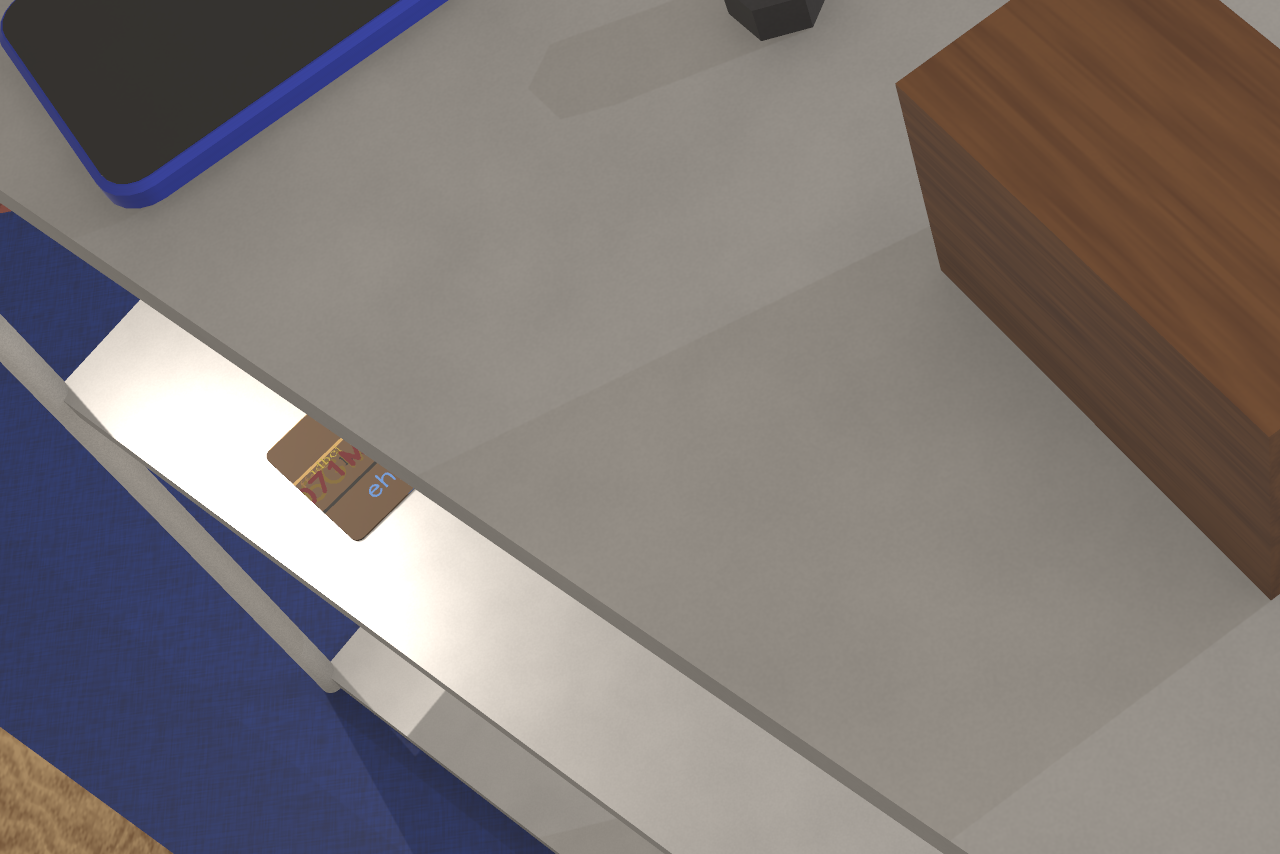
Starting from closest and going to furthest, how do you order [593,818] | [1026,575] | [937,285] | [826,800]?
1. [1026,575]
2. [937,285]
3. [826,800]
4. [593,818]

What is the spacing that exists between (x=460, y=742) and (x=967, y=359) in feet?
2.047

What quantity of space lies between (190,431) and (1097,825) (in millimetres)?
487

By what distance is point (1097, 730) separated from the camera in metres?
0.369

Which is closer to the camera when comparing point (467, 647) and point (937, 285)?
point (937, 285)

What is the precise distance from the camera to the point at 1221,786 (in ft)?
1.177

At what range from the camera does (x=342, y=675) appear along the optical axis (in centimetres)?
102.8

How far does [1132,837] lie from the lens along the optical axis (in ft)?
1.176

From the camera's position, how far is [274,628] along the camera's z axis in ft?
3.204

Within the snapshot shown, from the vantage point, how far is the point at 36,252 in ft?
4.008

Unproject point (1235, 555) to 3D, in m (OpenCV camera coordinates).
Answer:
(0.101, 0.022, 0.373)

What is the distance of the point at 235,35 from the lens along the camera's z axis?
1.591 ft

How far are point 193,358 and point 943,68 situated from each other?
0.480 meters

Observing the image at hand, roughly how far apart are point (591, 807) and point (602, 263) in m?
0.561

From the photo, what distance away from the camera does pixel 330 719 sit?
1033 mm

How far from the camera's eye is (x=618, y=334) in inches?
16.98

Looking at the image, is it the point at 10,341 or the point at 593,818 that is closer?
the point at 10,341

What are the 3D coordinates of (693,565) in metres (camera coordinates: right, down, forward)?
(0.010, 0.025, 0.403)

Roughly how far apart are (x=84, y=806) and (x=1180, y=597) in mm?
461

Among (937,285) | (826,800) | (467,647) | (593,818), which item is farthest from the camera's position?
(593,818)

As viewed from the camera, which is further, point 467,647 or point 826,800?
point 467,647

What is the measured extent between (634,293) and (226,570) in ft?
1.739

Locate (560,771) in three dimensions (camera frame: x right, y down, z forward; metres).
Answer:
(-0.025, 0.108, 0.685)
